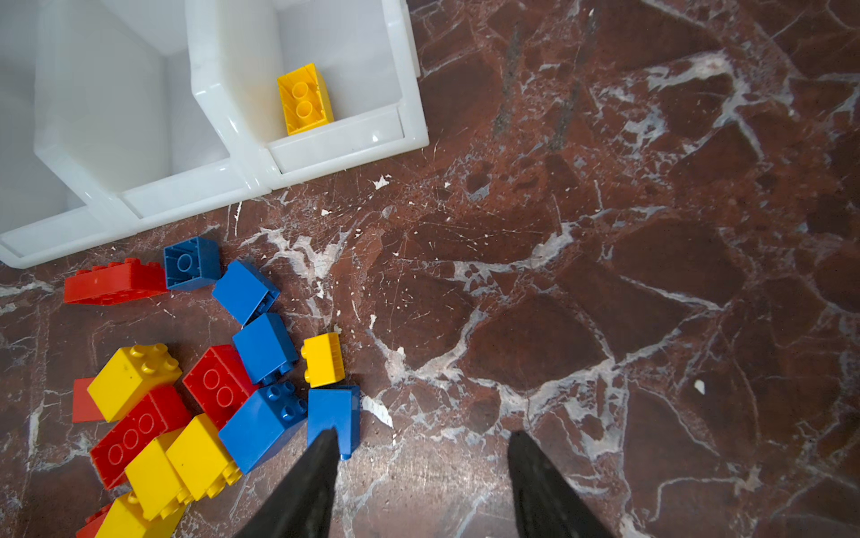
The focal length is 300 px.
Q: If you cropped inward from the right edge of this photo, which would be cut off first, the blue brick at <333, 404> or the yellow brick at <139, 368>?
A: The blue brick
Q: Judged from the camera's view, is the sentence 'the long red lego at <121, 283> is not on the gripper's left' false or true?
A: False
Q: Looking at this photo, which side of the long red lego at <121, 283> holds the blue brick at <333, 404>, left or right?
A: Right
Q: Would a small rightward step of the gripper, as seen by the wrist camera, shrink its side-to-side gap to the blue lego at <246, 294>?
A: No
